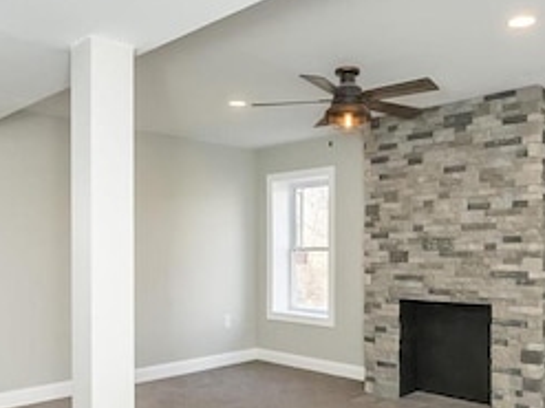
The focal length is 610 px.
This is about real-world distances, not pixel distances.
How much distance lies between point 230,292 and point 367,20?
13.4 ft

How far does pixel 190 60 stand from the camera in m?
3.77

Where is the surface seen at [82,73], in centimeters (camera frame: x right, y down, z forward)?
(-80, -55, 272)

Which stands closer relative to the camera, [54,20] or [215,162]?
[54,20]

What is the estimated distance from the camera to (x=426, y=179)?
4.88m

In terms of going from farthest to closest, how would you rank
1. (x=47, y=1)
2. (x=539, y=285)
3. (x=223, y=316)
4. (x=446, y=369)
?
(x=223, y=316) → (x=446, y=369) → (x=539, y=285) → (x=47, y=1)

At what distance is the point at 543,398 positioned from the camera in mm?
4125

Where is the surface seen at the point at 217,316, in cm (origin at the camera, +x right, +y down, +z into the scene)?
(-57, 122, 646)

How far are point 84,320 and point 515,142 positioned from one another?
324 centimetres

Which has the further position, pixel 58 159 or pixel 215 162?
pixel 215 162

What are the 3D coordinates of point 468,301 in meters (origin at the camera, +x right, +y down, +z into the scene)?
(1.52, 0.76, 4.56)

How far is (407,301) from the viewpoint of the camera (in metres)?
5.10

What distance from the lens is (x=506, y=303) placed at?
4.33 m

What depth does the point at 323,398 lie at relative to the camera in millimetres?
5039

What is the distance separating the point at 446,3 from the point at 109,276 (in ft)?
6.48

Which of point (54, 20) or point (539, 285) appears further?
point (539, 285)

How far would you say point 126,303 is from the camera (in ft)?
8.77

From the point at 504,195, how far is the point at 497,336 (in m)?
1.04

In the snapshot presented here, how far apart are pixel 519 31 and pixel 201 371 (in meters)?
4.44

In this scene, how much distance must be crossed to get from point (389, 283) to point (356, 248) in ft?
2.62

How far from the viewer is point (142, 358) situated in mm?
5798

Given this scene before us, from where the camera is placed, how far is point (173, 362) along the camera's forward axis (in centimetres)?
602

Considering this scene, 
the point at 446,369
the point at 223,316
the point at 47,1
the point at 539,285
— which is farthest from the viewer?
the point at 223,316
